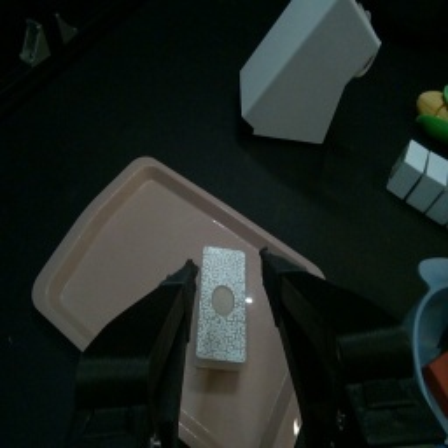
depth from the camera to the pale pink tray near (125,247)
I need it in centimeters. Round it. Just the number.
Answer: 25
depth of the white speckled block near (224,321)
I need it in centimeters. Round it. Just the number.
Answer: 20
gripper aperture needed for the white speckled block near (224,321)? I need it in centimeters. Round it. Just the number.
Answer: 4
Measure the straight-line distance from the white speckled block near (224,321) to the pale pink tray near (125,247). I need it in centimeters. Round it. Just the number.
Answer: 11
